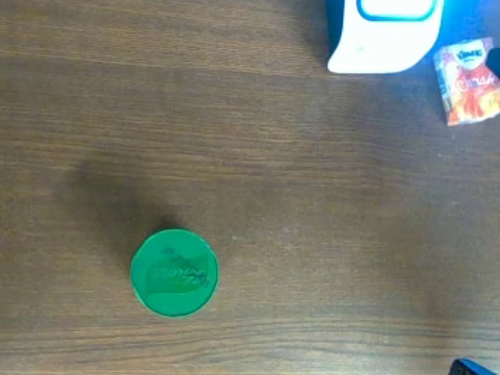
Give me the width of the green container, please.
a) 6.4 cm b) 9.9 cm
a)
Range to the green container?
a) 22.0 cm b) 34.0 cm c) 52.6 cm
b)
